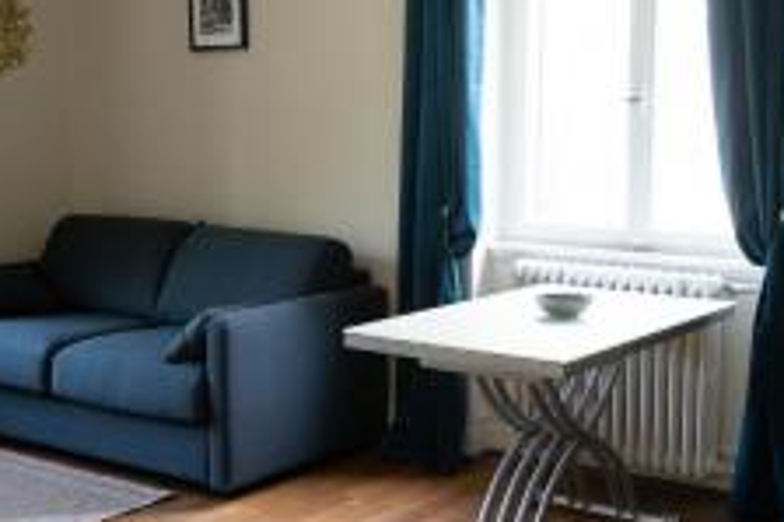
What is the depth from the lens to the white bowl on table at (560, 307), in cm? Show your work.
Opposite edges: (535, 299), (592, 300)
Physical size parallel to the image plane ≈ 16.9 cm
Size in the image = √((592 - 535)² + (300 - 299)²) = 57 px
Focal length ≈ 1250 px
Distance from the camera = focal length × physical size / size in the image = 1250 × 16.9 / 57 = 370.6 cm
